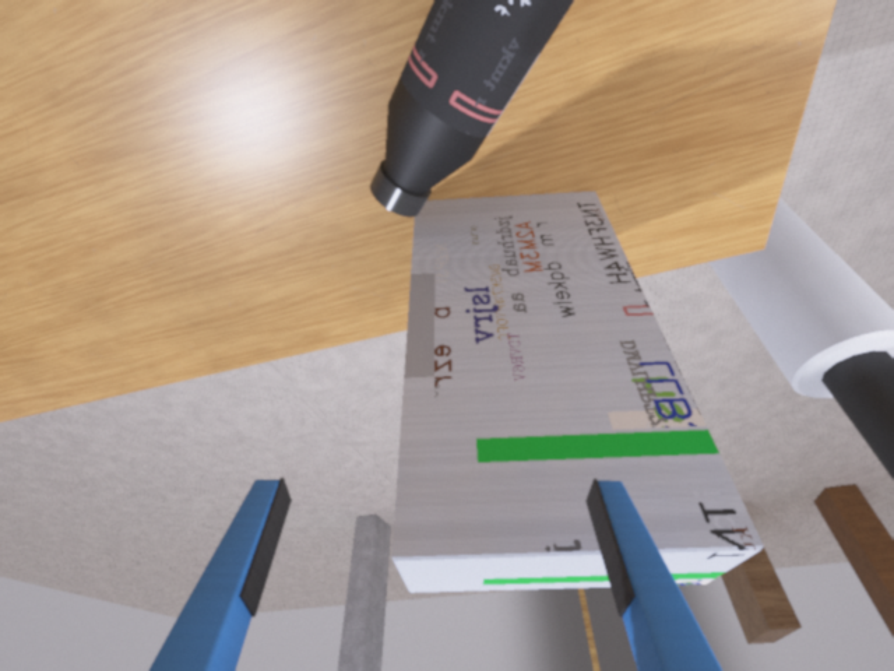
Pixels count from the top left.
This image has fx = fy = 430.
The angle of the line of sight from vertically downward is 48°.
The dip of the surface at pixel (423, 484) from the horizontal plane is 90°.
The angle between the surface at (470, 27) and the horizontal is 25°.
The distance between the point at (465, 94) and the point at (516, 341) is 10 centimeters.
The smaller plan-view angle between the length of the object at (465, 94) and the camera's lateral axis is 60°.
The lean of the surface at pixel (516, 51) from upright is 66°.
